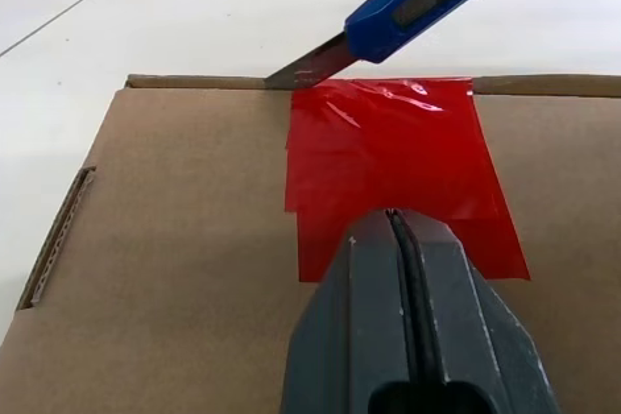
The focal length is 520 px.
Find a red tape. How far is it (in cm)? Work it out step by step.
Location: (373, 144)
Endpoints: (286, 181), (496, 178)
Size in pixels = sqrt((496 - 286)**2 + (181 - 178)**2) = 210 px
Actual size ~ 4.7 cm
Depth = focal length * actual size / size in pixels = 520 * 4.7 / 210 = 11.6 cm
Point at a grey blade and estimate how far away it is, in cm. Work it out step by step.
Location: (328, 58)
Endpoints: (278, 89), (347, 47)
Size in pixels = sqrt((347 - 278)**2 + (89 - 47)**2) = 81 px
Actual size ~ 2.1 cm
Depth = focal length * actual size / size in pixels = 520 * 2.1 / 81 = 13.5 cm
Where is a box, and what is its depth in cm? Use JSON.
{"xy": [129, 394], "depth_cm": 8.5}
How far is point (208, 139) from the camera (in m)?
0.125
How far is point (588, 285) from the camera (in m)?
0.099
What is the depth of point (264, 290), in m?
0.099
